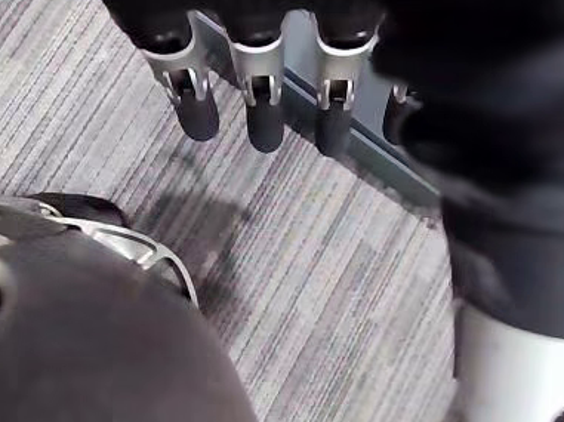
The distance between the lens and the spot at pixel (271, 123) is 19.1 cm.
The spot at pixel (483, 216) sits 6.7 cm from the camera.
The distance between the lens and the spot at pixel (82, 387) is 9.2 cm.
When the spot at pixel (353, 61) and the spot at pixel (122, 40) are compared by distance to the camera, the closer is the spot at pixel (353, 61).
